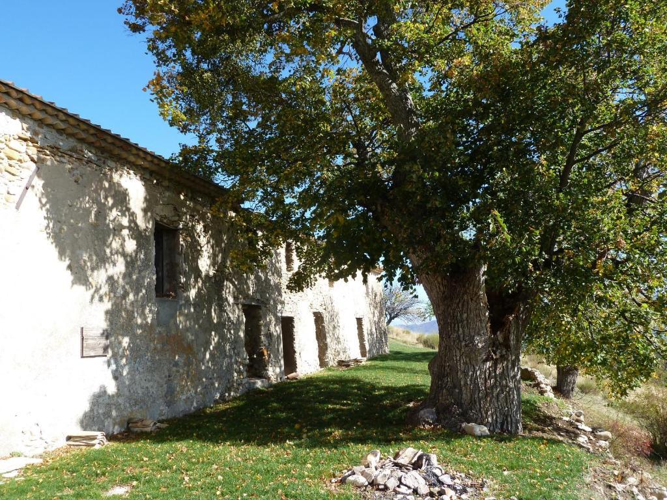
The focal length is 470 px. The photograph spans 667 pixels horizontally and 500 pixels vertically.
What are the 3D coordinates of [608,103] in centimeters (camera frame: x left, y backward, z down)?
(-487, -827, -260)

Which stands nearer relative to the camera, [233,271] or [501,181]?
[501,181]

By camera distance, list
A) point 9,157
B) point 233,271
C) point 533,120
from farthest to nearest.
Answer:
point 233,271 > point 533,120 > point 9,157

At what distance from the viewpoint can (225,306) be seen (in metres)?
12.7

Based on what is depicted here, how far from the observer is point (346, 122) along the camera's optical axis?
38.5 ft

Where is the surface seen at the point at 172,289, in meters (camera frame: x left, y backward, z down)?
(3.74, -10.86, 0.92)

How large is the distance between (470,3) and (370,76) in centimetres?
242

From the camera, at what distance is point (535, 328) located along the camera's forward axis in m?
10.9

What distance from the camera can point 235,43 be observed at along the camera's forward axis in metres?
10.6

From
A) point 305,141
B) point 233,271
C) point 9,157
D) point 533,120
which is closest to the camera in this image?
point 9,157

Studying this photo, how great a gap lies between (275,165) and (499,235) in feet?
17.3

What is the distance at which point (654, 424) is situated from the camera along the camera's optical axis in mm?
11719

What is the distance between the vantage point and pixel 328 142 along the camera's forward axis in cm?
1059

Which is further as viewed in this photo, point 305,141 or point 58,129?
point 305,141

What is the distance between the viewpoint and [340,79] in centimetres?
1192

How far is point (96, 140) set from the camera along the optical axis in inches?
338

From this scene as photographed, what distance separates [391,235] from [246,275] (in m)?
5.81

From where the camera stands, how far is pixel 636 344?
855 cm

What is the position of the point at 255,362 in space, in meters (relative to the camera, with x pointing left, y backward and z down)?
(2.39, -14.24, 3.42)

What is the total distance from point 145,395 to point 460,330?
6364mm

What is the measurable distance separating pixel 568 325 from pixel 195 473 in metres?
7.75

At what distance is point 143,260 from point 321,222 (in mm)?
3846

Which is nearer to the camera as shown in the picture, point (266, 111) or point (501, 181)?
point (501, 181)
